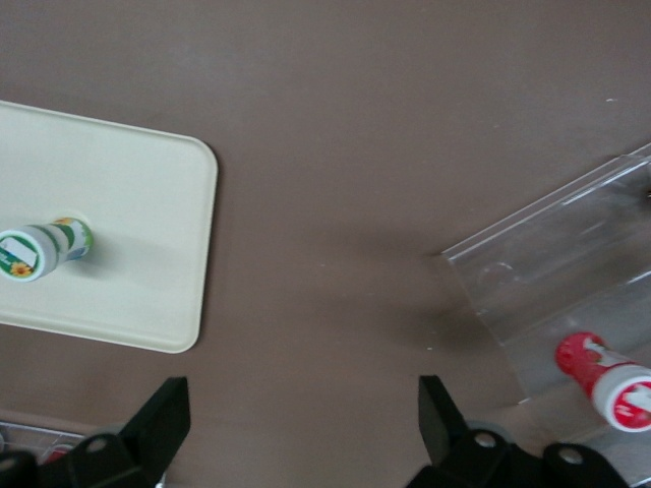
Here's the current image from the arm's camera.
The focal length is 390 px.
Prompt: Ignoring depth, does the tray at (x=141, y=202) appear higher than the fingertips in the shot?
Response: Yes.

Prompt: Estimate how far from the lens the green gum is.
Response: Roughly 386 mm.

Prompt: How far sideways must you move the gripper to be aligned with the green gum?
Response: Left by 280 mm.

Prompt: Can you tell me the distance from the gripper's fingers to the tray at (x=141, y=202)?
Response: Roughly 382 mm.

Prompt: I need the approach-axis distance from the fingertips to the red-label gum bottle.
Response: Roughly 165 mm.

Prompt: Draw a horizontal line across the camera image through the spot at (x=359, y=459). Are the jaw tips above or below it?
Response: Above.

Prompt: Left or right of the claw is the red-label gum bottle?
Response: Right.

